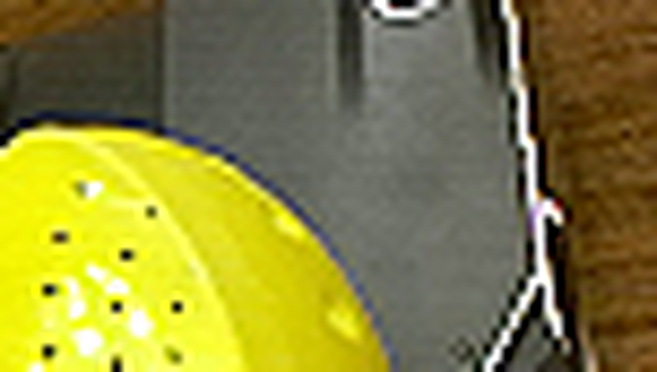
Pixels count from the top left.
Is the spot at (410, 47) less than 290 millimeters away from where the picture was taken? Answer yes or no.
No
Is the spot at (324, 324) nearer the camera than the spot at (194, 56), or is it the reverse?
The spot at (324, 324) is nearer the lens.
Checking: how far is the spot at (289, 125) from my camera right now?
The depth is 497 millimeters.
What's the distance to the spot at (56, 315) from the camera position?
It's 196 millimeters away.
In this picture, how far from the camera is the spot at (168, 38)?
Maybe 546 millimeters.
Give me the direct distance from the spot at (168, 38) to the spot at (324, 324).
It's about 434 millimeters.
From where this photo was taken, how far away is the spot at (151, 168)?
The spot at (151, 168) sits about 152 millimeters away.
